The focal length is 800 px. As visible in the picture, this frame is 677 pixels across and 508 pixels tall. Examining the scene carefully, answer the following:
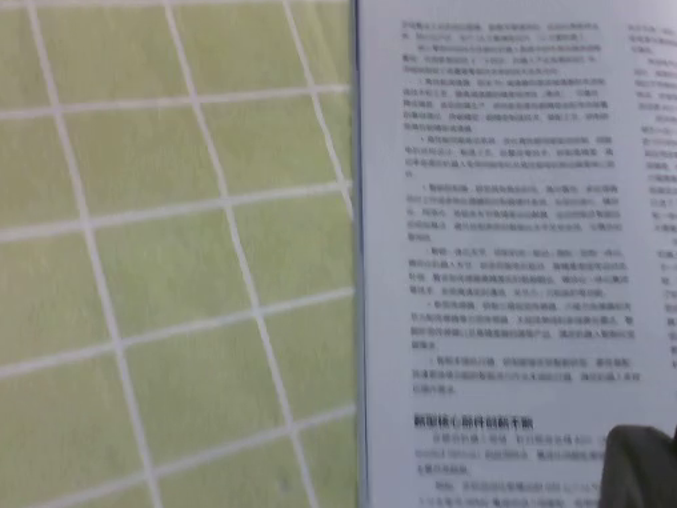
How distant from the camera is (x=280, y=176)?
0.330 metres

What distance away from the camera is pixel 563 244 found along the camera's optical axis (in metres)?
0.374

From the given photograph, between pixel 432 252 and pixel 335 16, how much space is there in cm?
11.9

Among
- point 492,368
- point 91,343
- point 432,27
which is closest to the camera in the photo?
point 91,343

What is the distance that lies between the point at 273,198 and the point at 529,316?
4.83 inches

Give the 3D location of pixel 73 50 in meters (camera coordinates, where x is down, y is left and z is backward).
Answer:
(-0.078, 0.101, -0.315)

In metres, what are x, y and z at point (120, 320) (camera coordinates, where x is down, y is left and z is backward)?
(0.023, 0.076, -0.281)

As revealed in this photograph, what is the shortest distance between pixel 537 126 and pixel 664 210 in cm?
7.3

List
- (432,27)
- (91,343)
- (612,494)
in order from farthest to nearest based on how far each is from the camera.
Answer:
(432,27)
(91,343)
(612,494)

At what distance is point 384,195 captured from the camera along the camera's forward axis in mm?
347

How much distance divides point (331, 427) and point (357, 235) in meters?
0.082

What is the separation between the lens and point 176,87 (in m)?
0.327

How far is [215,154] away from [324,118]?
5.5cm

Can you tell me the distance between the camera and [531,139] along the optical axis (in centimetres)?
39.6

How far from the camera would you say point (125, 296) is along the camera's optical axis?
0.935 ft

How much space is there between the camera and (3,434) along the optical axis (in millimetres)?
253

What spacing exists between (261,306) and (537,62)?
212 millimetres

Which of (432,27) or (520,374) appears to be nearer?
(520,374)

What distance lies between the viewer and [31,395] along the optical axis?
260 millimetres

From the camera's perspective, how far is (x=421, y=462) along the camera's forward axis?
0.993 ft

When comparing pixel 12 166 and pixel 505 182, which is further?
pixel 505 182

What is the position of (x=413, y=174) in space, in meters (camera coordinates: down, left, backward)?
(-0.036, -0.034, -0.359)

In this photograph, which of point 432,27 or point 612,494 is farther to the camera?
point 432,27
